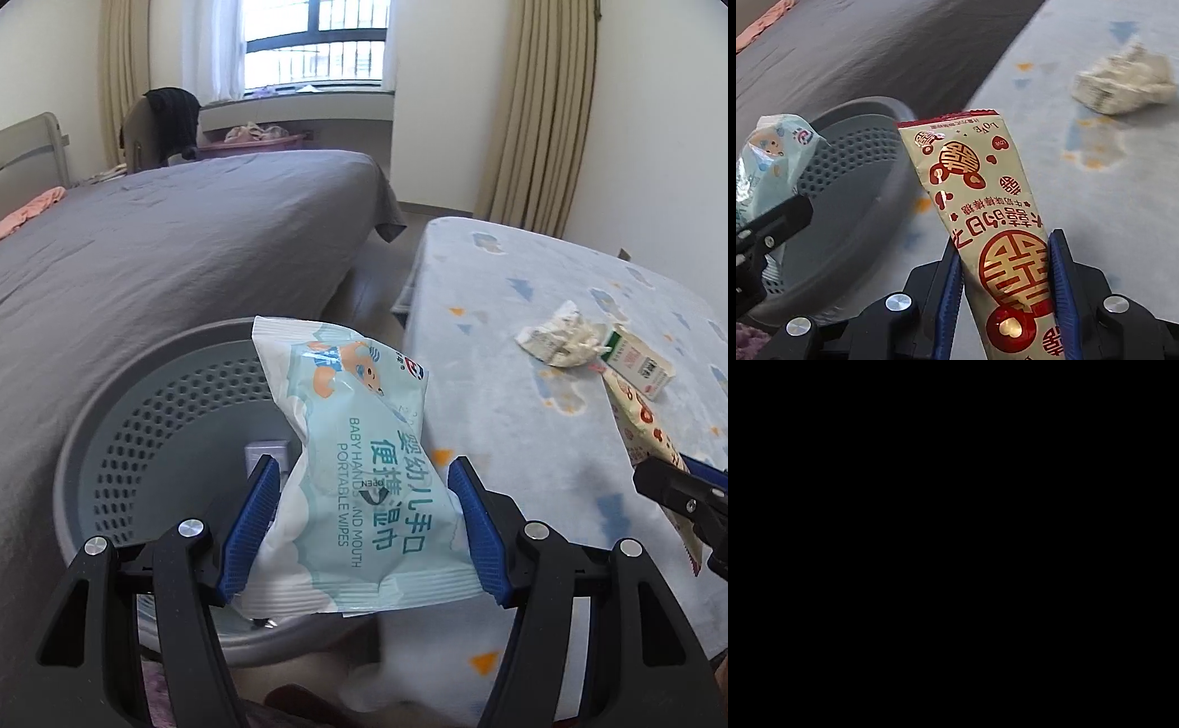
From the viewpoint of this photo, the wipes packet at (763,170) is 170 millimetres away.
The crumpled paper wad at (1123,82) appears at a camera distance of 212 millimetres.
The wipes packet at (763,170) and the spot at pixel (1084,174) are 206 millimetres apart.
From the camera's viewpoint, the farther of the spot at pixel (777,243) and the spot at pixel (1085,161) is the spot at pixel (1085,161).
